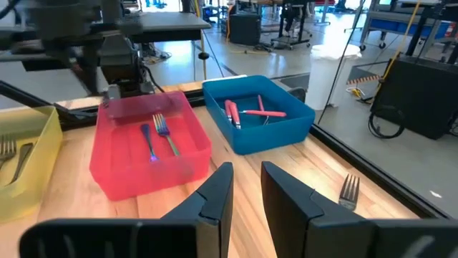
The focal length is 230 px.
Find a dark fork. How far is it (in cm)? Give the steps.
Position in the image: (348, 191)
Edges: (341, 190), (358, 194)
Apparent span = √((358 - 341)² + (194 - 190)²) = 17 px
Actual span ≈ 2.7 cm
Depth = focal length × actual span / apparent span = 230 × 2.7 / 17 = 36.5 cm
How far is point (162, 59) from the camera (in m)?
3.680
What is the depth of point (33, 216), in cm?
33.9
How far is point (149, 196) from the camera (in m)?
0.374
